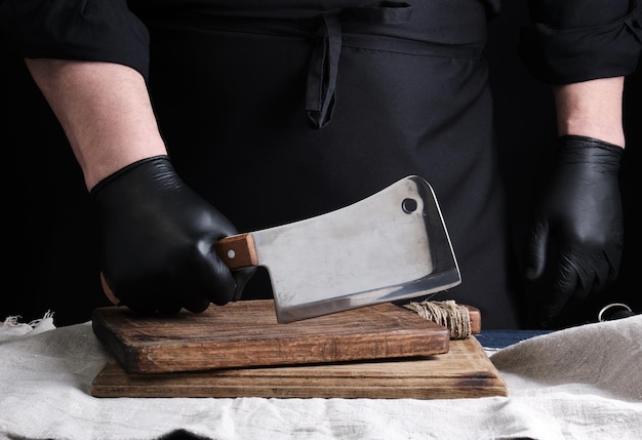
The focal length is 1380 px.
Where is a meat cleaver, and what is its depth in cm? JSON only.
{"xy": [352, 253], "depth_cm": 115.1}
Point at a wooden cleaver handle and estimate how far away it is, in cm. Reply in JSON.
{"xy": [224, 248], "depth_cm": 119.7}
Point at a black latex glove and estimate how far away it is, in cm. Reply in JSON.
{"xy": [578, 224], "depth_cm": 154.3}
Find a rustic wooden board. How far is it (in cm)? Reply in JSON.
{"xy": [325, 380], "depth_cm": 108.4}
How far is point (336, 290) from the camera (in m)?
1.153
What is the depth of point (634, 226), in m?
1.885
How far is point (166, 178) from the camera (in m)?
1.234
